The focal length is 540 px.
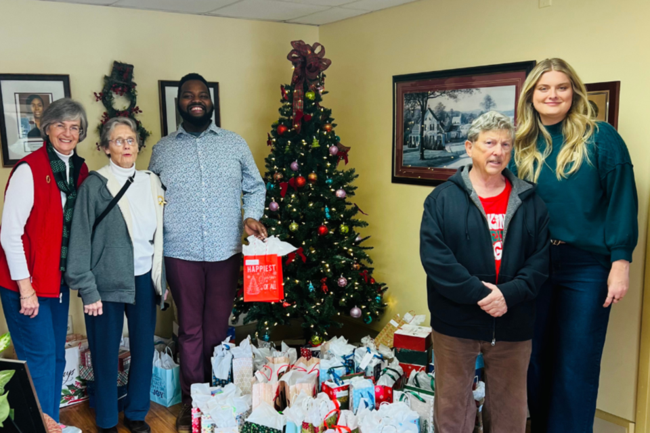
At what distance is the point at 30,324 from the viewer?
7.61 feet

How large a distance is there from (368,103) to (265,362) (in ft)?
6.38

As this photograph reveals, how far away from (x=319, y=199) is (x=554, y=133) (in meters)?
1.55

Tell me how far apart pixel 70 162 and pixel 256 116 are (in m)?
1.82

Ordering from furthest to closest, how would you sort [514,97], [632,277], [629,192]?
[514,97] → [632,277] → [629,192]

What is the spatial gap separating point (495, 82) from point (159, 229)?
1.97m

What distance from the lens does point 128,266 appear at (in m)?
2.46

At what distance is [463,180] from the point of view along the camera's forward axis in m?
2.03

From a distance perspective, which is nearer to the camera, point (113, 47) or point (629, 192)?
point (629, 192)

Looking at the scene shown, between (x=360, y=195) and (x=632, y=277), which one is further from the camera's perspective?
(x=360, y=195)

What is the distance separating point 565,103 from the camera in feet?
6.93

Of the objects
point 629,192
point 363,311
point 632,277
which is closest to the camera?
point 629,192

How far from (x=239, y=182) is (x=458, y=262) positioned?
1299 mm

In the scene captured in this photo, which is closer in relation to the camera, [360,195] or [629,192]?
[629,192]

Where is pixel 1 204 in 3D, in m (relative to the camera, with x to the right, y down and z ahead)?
(-1.91, -0.07, 3.21)

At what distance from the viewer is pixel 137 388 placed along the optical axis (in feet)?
8.84

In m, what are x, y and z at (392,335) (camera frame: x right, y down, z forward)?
(0.41, 0.72, 3.27)

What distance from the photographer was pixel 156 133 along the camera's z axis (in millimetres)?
3674

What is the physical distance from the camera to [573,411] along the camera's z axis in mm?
2211

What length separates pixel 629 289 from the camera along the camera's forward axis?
248cm

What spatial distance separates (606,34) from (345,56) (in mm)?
1934

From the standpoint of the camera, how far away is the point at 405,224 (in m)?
3.64

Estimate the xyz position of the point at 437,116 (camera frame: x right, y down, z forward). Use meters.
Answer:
(0.70, -0.62, 3.37)
